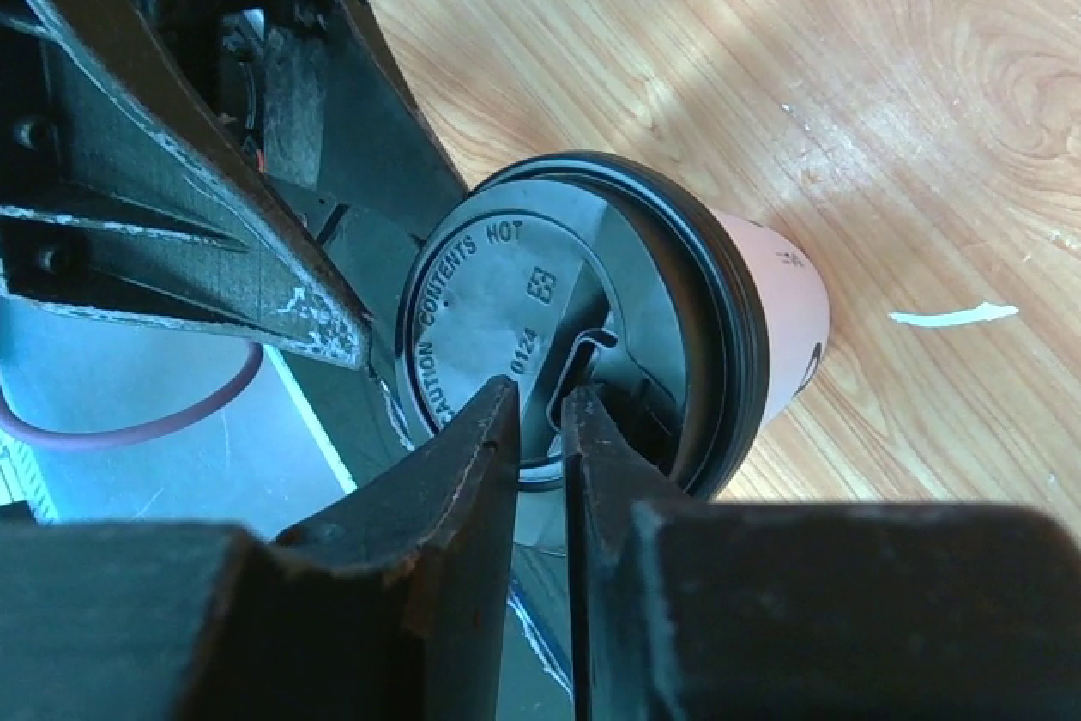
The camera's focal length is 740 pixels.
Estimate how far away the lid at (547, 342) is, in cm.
15.2
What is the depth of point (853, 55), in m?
0.227
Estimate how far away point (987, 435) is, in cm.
21.3
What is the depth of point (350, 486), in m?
0.377
